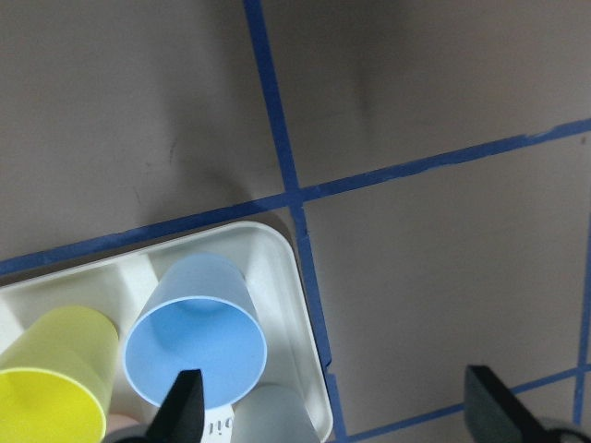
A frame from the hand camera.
How wide is the cup at (198, 323), for grasping purposes?
Answer: approx. 7.3 centimetres
distance camera the cup at (198, 323)
Answer: approx. 30.1 centimetres
